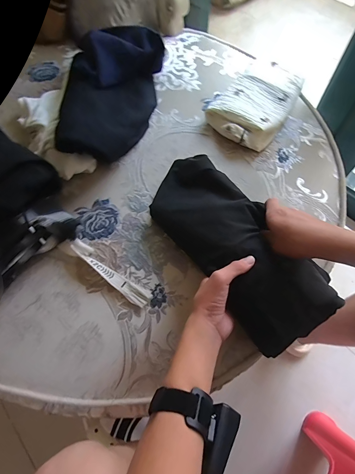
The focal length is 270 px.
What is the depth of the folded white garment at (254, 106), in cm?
54.6
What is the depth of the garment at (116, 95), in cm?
50.6
